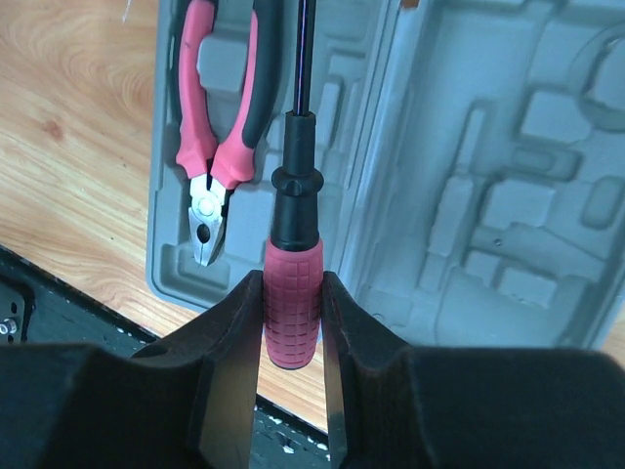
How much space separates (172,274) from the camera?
248mm

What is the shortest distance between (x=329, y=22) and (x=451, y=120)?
0.254 feet

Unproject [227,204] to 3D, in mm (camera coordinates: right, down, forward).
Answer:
(-48, -16, 221)

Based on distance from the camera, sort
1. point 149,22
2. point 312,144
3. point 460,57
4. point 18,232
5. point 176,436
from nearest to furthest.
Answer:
1. point 176,436
2. point 312,144
3. point 460,57
4. point 149,22
5. point 18,232

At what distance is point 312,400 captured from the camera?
264mm

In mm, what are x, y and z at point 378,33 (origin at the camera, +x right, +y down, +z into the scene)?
(31, -90, 172)

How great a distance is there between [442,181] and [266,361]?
0.168 meters

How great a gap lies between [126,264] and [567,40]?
29.3 centimetres

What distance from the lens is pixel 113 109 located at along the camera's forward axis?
24.7 cm

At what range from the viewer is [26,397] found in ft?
0.102

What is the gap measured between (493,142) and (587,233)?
6.1cm

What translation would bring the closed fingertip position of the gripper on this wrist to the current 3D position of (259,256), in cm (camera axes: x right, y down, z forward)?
(-2.3, -0.5, 7.4)

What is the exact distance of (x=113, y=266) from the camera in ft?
0.927

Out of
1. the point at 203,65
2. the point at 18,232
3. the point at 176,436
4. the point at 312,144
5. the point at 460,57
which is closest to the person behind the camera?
the point at 176,436

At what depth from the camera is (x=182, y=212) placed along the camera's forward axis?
0.228 meters

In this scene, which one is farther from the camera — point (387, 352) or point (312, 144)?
point (312, 144)

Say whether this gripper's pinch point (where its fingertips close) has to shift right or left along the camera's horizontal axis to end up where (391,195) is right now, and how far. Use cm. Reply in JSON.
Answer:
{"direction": "right", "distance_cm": 4.7}

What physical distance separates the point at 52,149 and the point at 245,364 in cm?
25.9

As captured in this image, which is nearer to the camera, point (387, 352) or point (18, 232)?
point (387, 352)

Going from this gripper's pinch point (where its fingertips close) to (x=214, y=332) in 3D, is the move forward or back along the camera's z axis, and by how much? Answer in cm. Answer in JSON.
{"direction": "back", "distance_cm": 6.2}

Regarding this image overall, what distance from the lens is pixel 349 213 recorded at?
196 mm

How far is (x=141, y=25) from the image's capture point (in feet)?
0.741

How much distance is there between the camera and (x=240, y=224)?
221 mm

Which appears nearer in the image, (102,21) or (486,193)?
(486,193)

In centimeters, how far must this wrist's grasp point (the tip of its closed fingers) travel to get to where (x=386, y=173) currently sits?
7.6

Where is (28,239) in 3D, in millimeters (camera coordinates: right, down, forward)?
(-225, 6, 301)

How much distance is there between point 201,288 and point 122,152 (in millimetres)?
106
